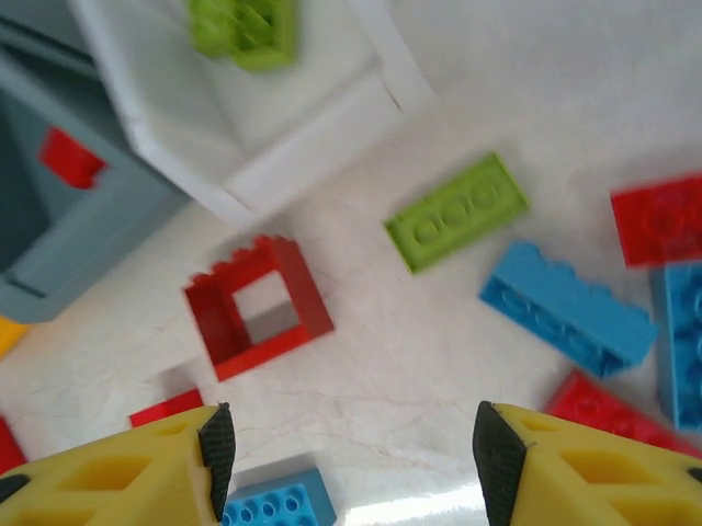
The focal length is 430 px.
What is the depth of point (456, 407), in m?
0.219
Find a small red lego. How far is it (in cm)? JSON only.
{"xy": [64, 156], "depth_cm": 27.4}
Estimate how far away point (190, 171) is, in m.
0.204
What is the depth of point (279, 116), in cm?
25.4
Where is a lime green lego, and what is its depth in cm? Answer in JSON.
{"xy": [480, 199], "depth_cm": 20.5}
